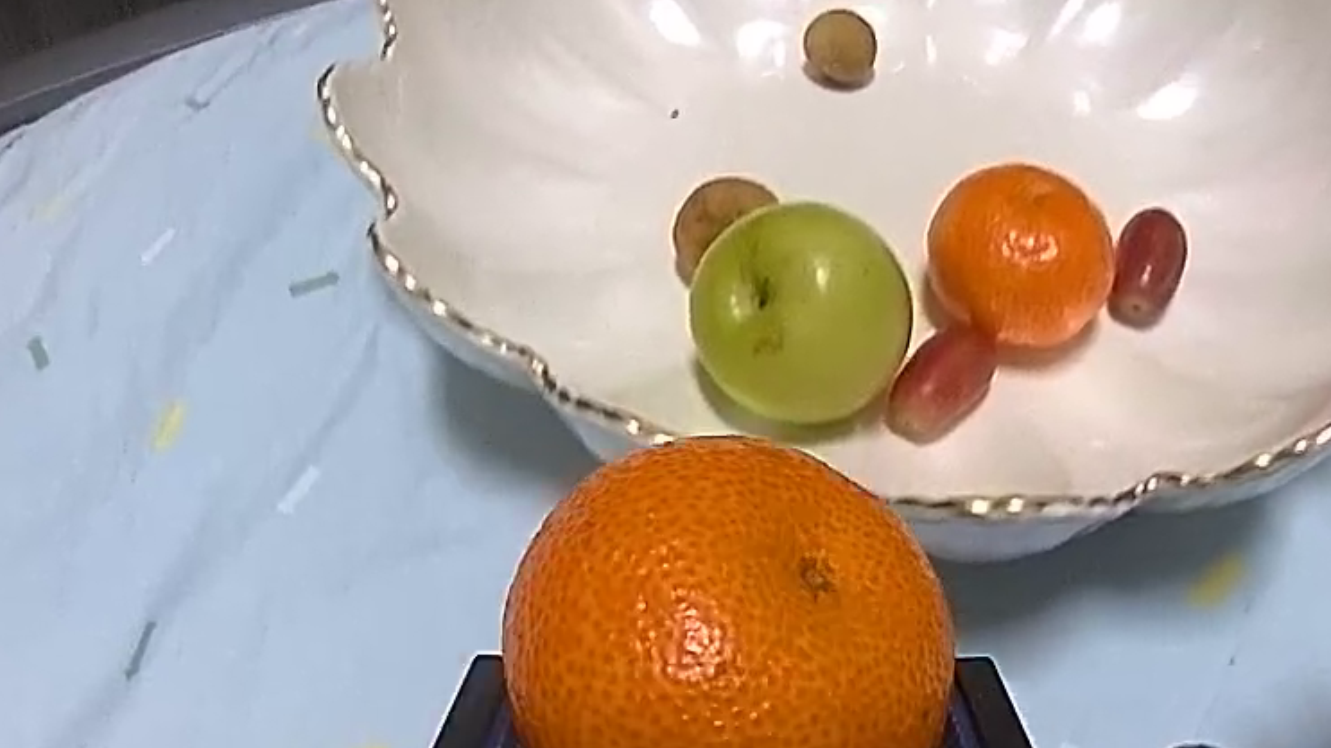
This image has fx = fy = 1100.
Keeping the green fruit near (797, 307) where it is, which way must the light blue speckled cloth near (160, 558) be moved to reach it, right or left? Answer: right
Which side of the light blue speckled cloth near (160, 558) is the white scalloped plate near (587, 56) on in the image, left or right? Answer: right
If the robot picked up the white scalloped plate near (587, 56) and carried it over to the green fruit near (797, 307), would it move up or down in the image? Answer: down
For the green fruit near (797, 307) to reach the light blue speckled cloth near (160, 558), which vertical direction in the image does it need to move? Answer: down
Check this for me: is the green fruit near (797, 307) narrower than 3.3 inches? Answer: yes
